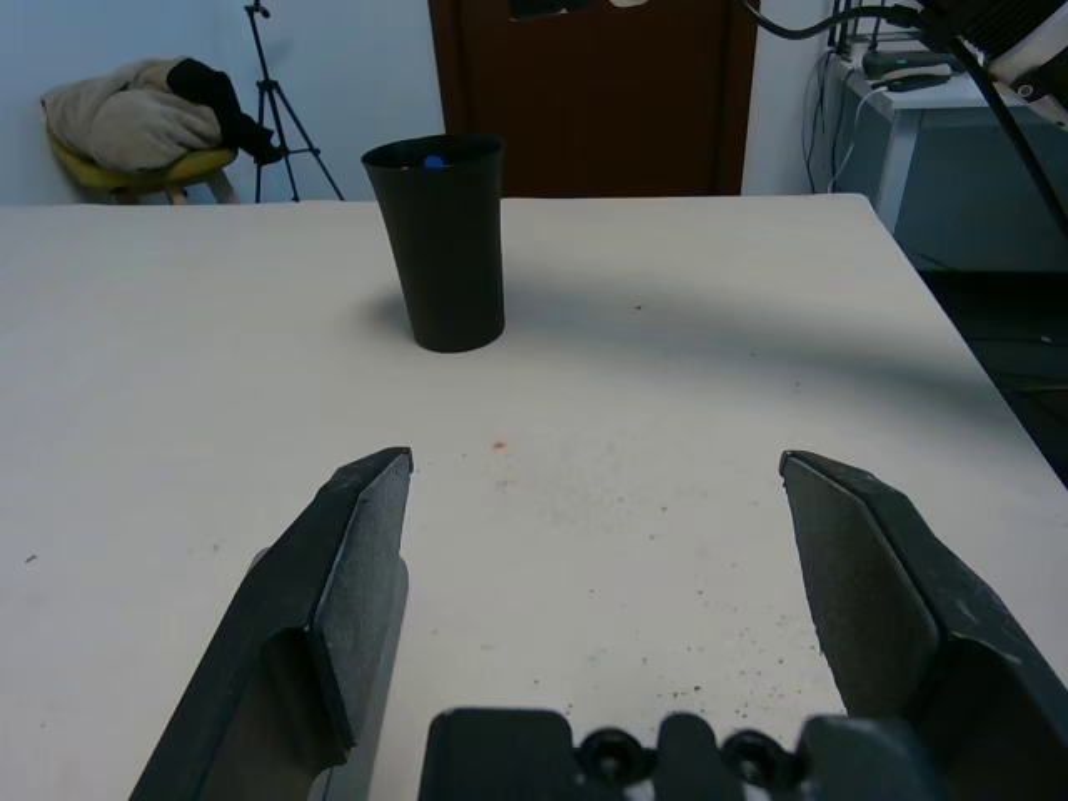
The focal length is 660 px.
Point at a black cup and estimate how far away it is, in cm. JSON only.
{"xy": [436, 184], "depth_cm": 33.1}
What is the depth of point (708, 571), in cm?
24.3
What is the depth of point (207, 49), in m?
1.91
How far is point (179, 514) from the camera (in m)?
0.29
